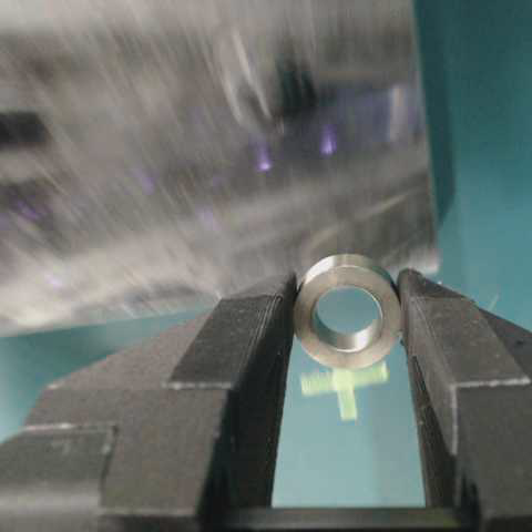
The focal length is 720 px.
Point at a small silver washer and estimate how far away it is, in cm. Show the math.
Position in the image: (362, 348)
Edge pixels: (347, 254), (347, 368)
Size in pixels = 368 - 254 = 114 px
Real size ≈ 2.7 cm
Depth = focal length × real size / size in pixels = 720 × 2.7 / 114 = 17.1 cm
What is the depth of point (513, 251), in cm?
22.0
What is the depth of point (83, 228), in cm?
18.9
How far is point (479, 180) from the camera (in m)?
0.214
